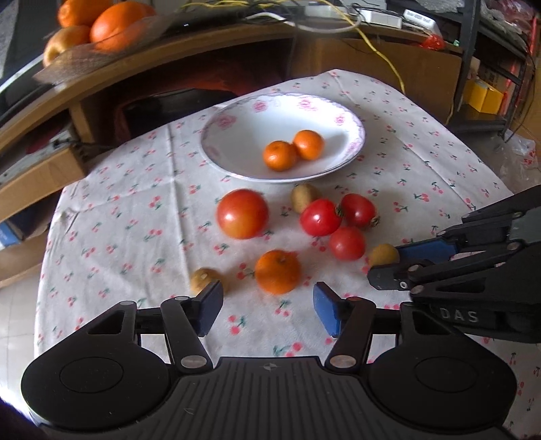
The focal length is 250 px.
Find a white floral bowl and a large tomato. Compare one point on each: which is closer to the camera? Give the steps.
White floral bowl: at (235, 136), depth ≈ 29.6 cm
Large tomato: at (243, 211), depth ≈ 19.3 cm
Depths: 19.3 < 29.6
Answer: large tomato
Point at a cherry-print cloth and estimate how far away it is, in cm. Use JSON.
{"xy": [132, 229], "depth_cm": 23.2}
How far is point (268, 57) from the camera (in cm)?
50.5
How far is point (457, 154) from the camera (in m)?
0.27
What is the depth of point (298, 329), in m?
0.17
